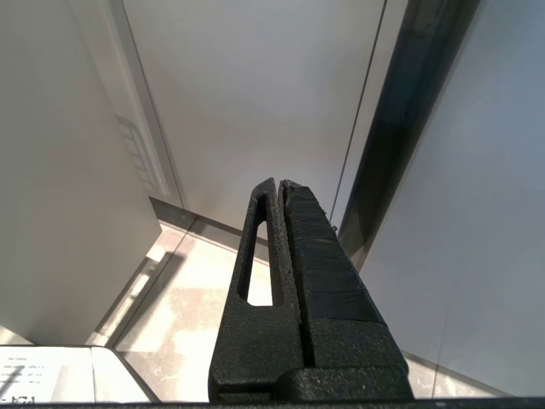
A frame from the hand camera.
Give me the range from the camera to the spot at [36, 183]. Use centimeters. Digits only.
36.1

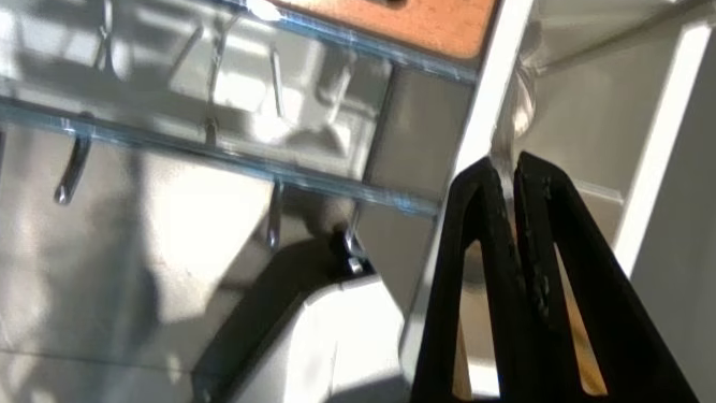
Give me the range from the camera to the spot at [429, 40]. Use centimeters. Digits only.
22.1

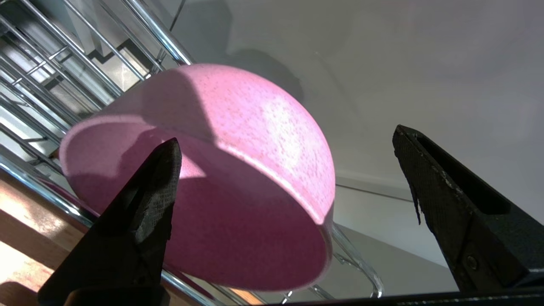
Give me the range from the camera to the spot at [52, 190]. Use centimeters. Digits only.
10.6

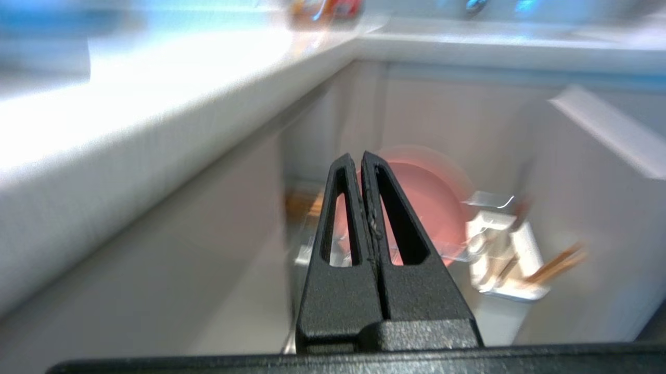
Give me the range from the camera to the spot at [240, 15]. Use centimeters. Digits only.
63.3

